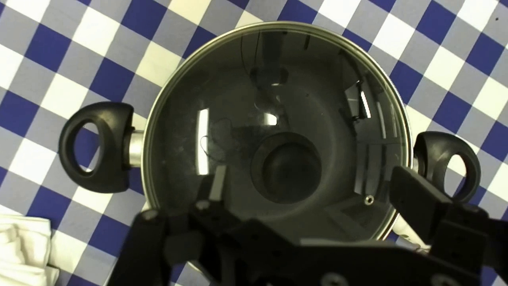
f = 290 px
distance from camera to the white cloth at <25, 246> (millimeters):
352
